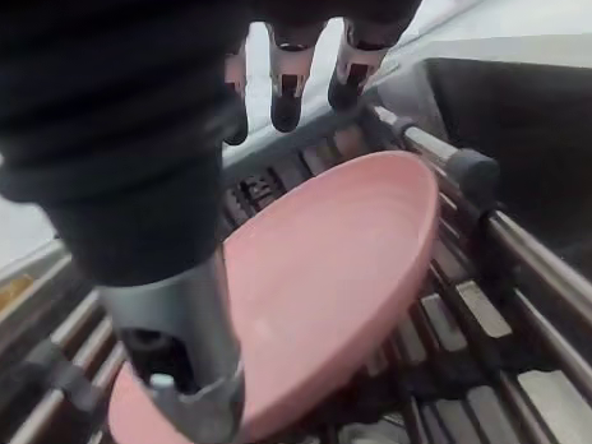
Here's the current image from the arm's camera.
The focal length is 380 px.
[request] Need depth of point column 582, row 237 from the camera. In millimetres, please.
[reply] ~162 millimetres
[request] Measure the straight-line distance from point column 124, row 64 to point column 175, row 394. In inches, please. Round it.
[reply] ~2 inches
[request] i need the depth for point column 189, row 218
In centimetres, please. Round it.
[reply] ~6 centimetres
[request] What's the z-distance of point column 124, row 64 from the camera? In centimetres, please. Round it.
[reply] ~4 centimetres
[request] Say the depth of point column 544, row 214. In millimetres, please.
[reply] ~187 millimetres
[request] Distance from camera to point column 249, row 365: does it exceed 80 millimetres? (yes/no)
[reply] yes
